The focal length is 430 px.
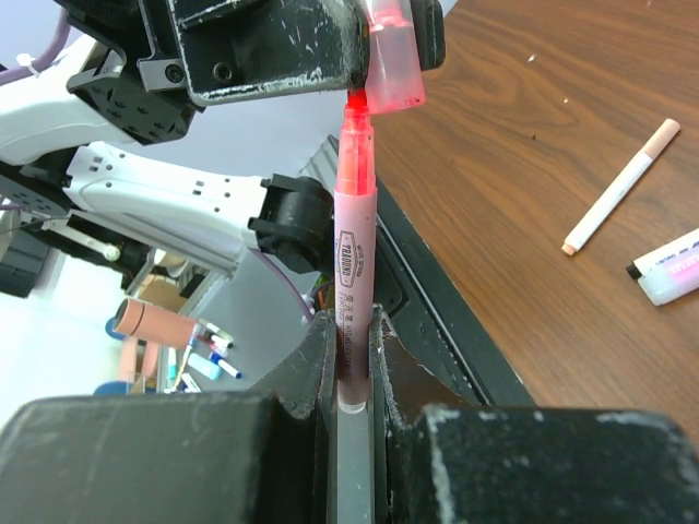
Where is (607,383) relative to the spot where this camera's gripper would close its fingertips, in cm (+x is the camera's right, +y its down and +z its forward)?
(17.2, 6.1, 14.1)

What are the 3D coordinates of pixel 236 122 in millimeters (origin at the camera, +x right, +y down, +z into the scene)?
(-190, -228, 668)

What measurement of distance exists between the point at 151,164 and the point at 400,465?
455 millimetres

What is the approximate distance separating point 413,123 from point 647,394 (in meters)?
0.43

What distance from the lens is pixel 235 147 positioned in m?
0.69

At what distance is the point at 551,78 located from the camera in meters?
0.43

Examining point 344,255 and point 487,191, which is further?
point 487,191

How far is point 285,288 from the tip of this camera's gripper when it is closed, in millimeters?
500

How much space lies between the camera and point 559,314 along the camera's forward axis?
13.11 inches

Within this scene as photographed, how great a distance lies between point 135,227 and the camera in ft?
2.28

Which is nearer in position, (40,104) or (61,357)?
(40,104)

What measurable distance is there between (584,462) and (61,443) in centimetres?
3.9

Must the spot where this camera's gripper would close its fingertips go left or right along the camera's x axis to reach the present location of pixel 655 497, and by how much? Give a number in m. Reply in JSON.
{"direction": "right", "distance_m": 0.022}

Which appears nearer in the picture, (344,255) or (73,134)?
(344,255)

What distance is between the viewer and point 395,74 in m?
0.09

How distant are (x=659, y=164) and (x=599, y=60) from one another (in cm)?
13.8

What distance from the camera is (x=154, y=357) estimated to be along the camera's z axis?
2269 millimetres

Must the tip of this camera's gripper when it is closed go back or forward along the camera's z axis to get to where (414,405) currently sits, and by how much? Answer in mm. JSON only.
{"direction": "back", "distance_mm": 76}

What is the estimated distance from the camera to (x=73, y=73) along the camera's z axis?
0.27m

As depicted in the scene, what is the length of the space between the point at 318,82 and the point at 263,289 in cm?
61.4

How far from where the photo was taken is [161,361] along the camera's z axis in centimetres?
88.0

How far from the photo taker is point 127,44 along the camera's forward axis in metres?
0.23

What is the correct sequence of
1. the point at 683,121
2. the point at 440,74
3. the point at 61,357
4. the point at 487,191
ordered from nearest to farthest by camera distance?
the point at 683,121 → the point at 487,191 → the point at 440,74 → the point at 61,357

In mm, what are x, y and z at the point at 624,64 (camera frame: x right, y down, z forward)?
(234, -180, 374)

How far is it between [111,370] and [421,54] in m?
2.93

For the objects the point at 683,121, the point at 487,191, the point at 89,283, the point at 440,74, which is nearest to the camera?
the point at 683,121

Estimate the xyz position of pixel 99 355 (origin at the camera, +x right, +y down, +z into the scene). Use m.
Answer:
(-1.547, 0.519, 2.548)
